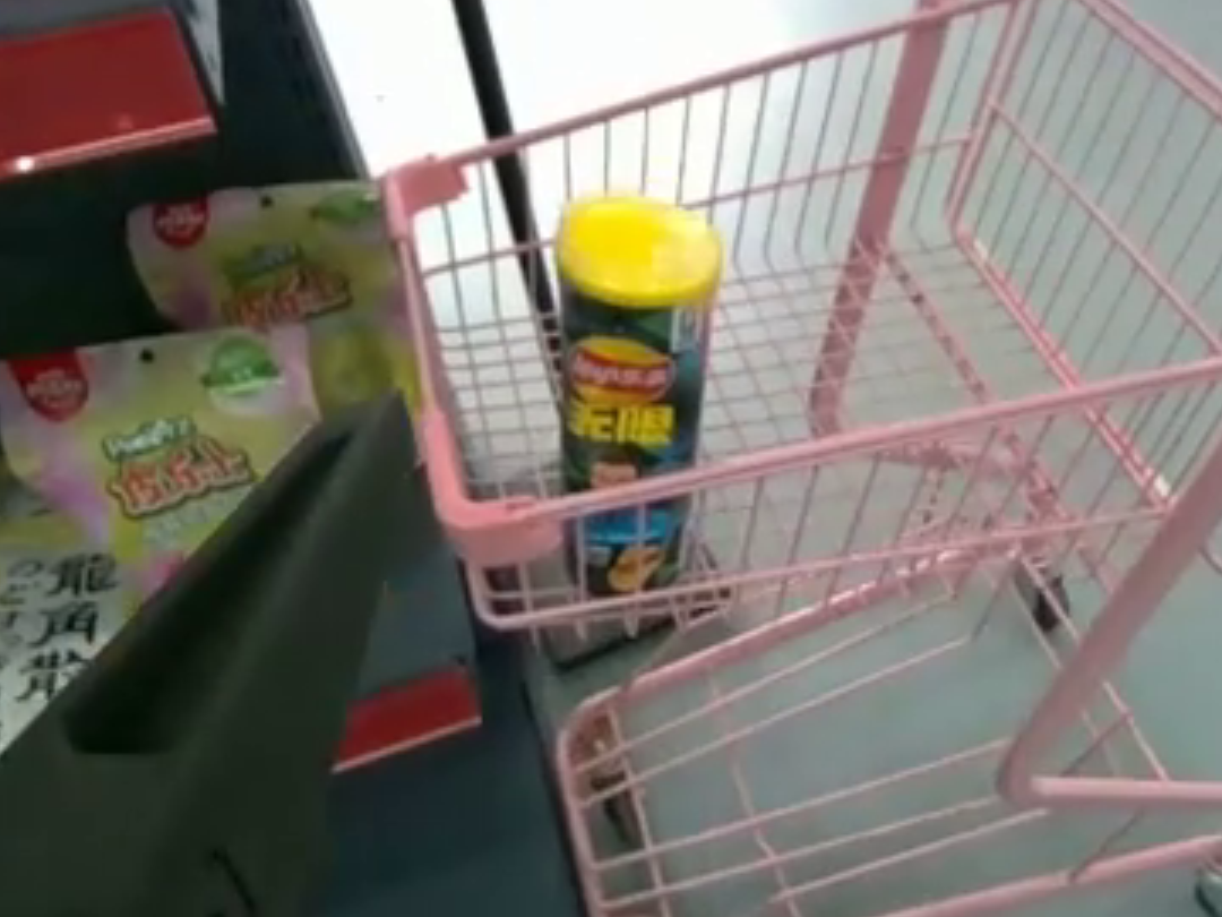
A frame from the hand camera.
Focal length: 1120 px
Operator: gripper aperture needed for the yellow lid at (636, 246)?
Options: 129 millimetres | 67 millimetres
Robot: 67 millimetres
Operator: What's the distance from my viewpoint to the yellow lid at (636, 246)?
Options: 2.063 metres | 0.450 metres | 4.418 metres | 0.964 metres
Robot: 0.450 metres
